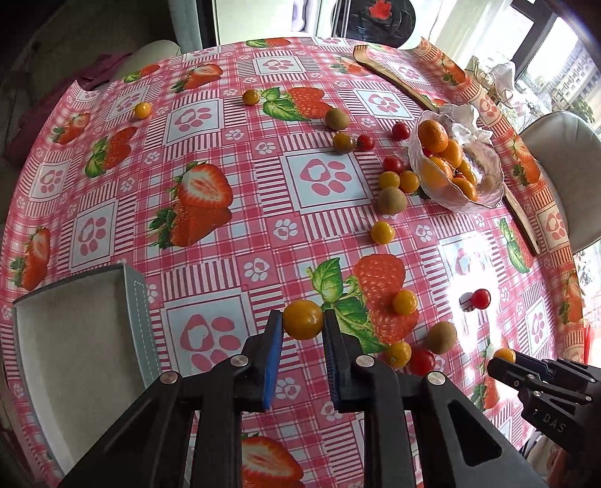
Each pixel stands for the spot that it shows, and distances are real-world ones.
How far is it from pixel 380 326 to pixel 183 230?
18.3 cm

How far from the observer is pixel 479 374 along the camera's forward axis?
0.517 feet

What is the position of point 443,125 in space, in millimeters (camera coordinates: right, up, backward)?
(173, 148, -219)

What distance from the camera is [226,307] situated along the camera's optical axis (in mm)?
167

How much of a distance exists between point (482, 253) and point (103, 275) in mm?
371

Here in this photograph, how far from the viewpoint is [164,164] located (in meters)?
0.209

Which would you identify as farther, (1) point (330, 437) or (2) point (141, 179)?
(2) point (141, 179)

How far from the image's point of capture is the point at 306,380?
15.3 centimetres

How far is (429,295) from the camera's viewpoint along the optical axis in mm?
183

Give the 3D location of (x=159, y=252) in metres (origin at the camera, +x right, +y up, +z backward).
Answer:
(-0.123, -0.006, -0.177)

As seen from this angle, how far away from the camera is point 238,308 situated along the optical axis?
6.62 inches

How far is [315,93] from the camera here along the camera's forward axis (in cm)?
26.7

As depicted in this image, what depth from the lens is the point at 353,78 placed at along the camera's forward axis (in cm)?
29.6

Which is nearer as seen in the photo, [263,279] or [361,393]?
[361,393]

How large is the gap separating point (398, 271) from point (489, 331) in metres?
0.135

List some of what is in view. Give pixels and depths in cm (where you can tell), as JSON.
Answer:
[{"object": "yellow cherry tomato", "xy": [302, 320], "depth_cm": 11.1}, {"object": "white tray", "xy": [74, 338]}, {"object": "chair", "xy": [557, 149]}]

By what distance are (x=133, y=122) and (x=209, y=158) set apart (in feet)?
0.553

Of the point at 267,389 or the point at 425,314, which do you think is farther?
the point at 425,314
